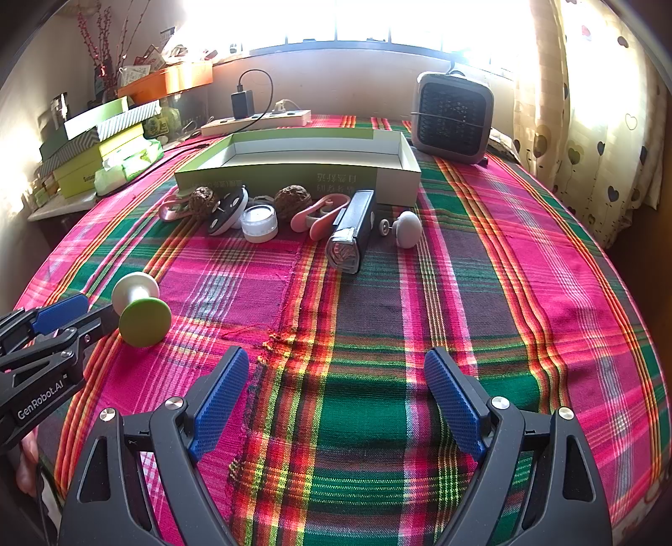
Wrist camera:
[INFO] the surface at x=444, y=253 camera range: 17.7 cm
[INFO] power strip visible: Yes
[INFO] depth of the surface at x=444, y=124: 28.8 cm
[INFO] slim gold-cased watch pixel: Not in view
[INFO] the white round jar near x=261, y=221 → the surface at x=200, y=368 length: 10.7 cm
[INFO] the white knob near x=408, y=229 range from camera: 17.0 cm
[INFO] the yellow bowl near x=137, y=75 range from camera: No yellow bowl in this image
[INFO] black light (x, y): x=351, y=231
